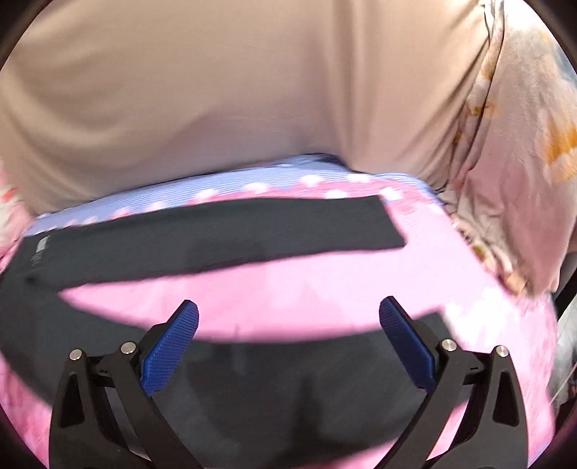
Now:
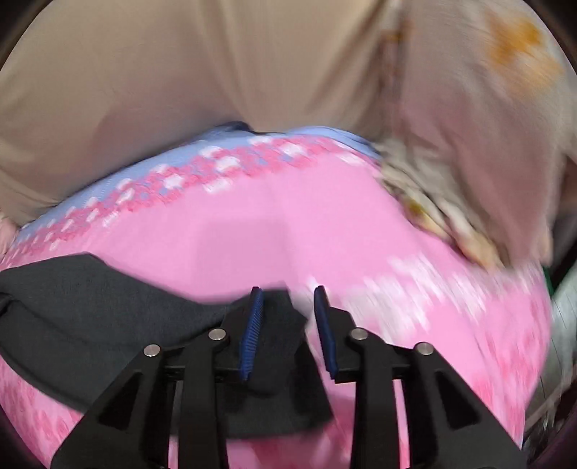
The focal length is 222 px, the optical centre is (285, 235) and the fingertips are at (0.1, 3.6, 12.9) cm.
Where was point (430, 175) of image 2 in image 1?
[488, 227]
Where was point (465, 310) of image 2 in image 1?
[508, 322]
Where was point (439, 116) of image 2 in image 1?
[503, 185]
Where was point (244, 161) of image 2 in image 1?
[353, 197]
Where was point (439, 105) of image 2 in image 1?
[505, 178]
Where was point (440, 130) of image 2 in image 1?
[501, 195]
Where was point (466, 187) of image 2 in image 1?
[510, 238]
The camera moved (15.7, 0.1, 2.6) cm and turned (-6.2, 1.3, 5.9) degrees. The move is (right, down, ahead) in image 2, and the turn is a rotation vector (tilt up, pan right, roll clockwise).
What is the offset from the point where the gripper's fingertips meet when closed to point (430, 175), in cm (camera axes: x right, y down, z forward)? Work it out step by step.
Match in image 1: (488, 227)
Lens distortion: too large to triangulate
Estimated depth: about 25.2 cm
Right of the camera: about 20.0 cm
Down from the camera: about -8.3 cm
Offset = (right, down, depth) - fingertips = (20.0, -8.3, 25.2) - (0.1, 3.6, 12.9) = (19.9, -11.9, 12.3) cm
Is that point where the fingertips would close? no
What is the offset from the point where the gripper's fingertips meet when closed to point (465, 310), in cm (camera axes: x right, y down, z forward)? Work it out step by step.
Match in image 1: (508, 322)
Lens distortion: too large to triangulate
Estimated depth: about 17.4 cm
Right of the camera: about 19.7 cm
Down from the camera: about 8.1 cm
Offset = (right, down, depth) - fingertips = (19.7, 8.1, 17.4) - (0.1, 3.6, 12.9) = (19.6, 4.5, 4.5) cm
Is that point where the fingertips would close? no
